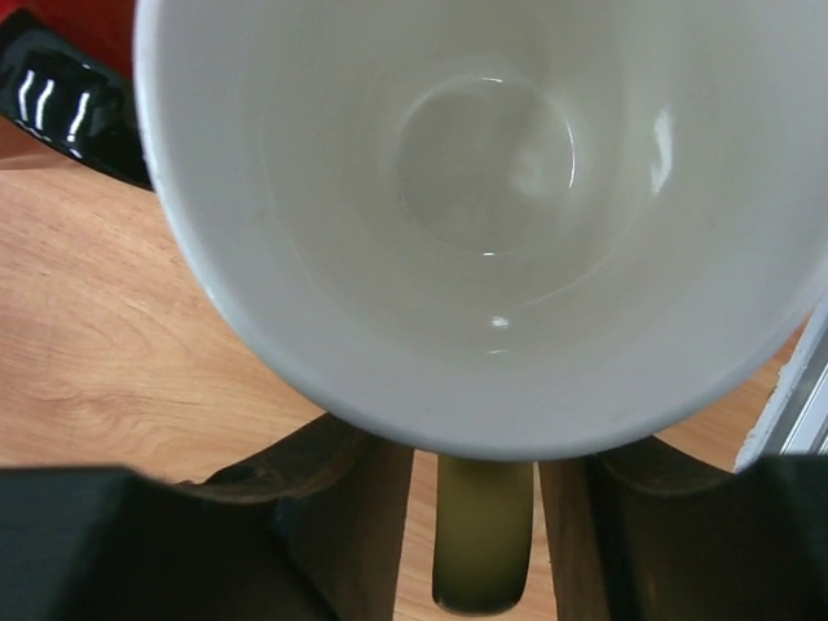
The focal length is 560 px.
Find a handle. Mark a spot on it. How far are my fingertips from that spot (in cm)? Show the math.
Where the fingertips would meet: pixel (456, 374), depth: about 14.9 cm
Handle: pixel (9, 58), depth: about 7.7 cm
Ahead = object depth - fingertip depth = 7.7 - 14.9 = -7.2 cm
Right of the fingertips: about -6.0 cm
Down from the fingertips: about -5.3 cm
Distance = sqrt(ahead^2 + right^2 + down^2) = sqrt((-7.2)^2 + (-6.0)^2 + (-5.3)^2) = 10.8 cm
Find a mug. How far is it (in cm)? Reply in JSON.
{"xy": [516, 199], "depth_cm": 15.0}
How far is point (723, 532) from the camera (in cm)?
4.2
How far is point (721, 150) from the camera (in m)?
0.087
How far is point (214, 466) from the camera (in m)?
0.171
